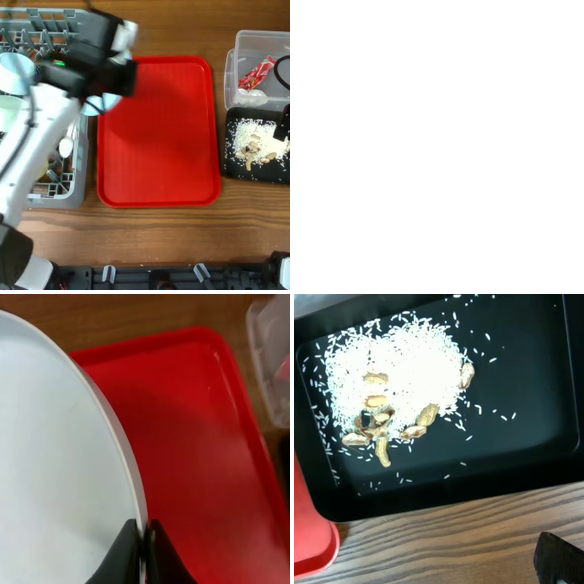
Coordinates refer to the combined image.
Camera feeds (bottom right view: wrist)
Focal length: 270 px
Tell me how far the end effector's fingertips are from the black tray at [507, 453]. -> 20.0 cm
